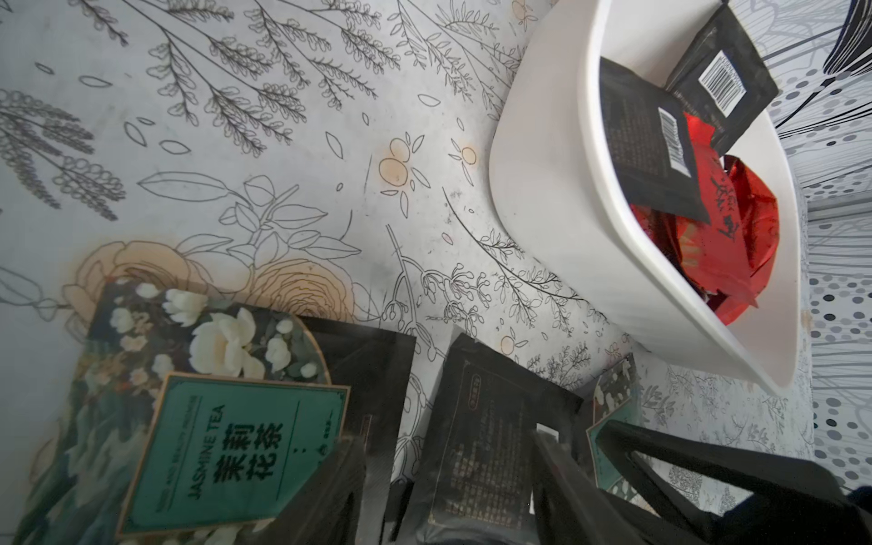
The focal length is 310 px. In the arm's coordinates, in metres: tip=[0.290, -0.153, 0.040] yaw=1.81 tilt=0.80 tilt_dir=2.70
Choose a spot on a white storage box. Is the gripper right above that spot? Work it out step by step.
White storage box: pixel (564, 212)
Spot straight below the gripper: (404, 423)
Gap right in the image: about 0.045 m
Gap up in the image: about 0.074 m
Image right, in the arm's axes = (cos(yaw), sin(yaw)) = (cos(1.81), sin(1.81)) = (-0.237, 0.972)
Image up, in the arm's axes = (-sin(yaw), cos(yaw)) = (-0.972, -0.237)
Move = gap right * image right + gap up * image up = 0.045 * (-0.237, 0.972) + 0.074 * (-0.972, -0.237) = (-0.083, 0.026) m
New position = tip + move = (0.290, -0.153) + (-0.083, 0.026) = (0.207, -0.127) m
Length of the move = sqrt((-0.083)^2 + 0.026^2) = 0.087 m
Lined up (within 0.02 m)? 0.087 >= 0.02, so no
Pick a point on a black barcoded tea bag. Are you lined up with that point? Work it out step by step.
Black barcoded tea bag: pixel (722, 84)
Spot straight below the gripper: (404, 423)
Gap right in the image: about 0.172 m
Gap up in the image: about 0.163 m
Image right, in the arm's axes = (cos(yaw), sin(yaw)) = (cos(1.81), sin(1.81)) = (-0.237, 0.972)
Image up, in the arm's axes = (-sin(yaw), cos(yaw)) = (-0.972, -0.237)
Move = gap right * image right + gap up * image up = 0.172 * (-0.237, 0.972) + 0.163 * (-0.972, -0.237) = (-0.199, 0.129) m
New position = tip + move = (0.290, -0.153) + (-0.199, 0.129) = (0.091, -0.024) m
Length of the move = sqrt((-0.199)^2 + 0.129^2) = 0.237 m
Lined up (within 0.02 m)? 0.237 >= 0.02, so no
